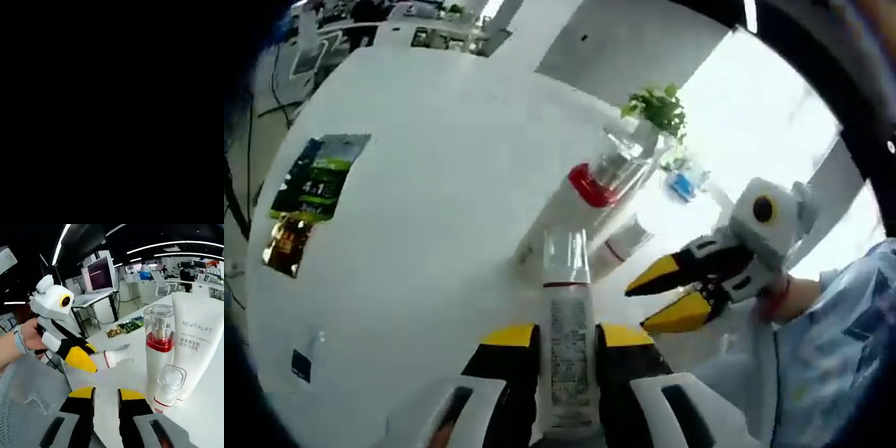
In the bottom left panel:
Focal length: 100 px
depth to the red-collared pump bottle located at [159, 350] (meters) = 0.121
the small capped jar-bottle located at [168, 387] camera depth (meters) = 0.081
camera-to-point at [151, 287] distance (meters) = 2.345
distance the red-collared pump bottle located at [159, 350] to the point at [51, 291] (meters) = 0.196
the point at [115, 391] depth value (meters) = 0.209
